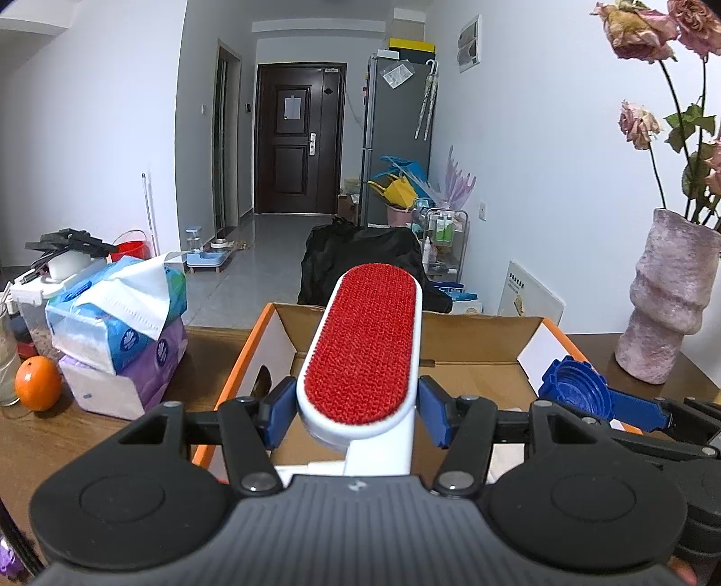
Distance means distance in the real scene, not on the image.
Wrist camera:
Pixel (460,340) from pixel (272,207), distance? 443.1 centimeters
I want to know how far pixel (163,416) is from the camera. 8.2 centimeters
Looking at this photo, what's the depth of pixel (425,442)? 27.9 centimeters
